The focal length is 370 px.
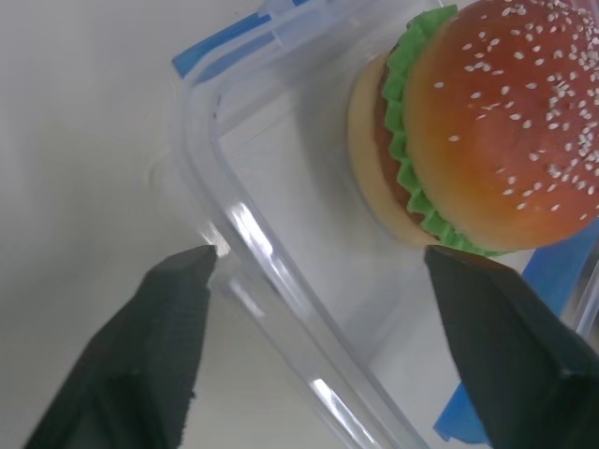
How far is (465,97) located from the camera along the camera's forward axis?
11.7 centimetres

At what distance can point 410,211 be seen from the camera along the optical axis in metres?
0.141

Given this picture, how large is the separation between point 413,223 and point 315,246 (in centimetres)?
4.0

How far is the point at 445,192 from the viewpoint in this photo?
128 millimetres

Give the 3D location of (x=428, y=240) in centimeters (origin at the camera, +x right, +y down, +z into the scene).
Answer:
(5.2, 0.6, 15.0)

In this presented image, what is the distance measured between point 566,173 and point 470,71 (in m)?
0.046

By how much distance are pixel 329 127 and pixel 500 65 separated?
2.41 inches

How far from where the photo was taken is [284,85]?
0.136 metres

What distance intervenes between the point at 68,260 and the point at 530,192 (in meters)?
0.140

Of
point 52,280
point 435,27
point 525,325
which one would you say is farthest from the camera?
point 435,27

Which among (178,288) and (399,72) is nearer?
(178,288)

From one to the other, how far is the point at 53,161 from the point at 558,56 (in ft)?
0.514

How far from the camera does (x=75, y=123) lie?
4.02 inches

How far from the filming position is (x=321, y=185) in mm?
144

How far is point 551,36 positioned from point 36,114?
6.21 inches

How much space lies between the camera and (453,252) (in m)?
0.099

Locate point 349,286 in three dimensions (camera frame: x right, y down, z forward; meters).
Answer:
(0.020, 0.024, 0.147)

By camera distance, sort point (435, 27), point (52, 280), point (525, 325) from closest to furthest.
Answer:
point (525, 325)
point (52, 280)
point (435, 27)

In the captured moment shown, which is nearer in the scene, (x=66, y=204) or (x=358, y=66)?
(x=66, y=204)

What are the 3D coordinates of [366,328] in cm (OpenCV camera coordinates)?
(2.7, 4.2, 14.9)

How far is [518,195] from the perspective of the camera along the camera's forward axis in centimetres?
11.9

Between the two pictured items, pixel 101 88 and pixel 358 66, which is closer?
pixel 101 88

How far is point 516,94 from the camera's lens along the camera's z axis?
0.116 metres
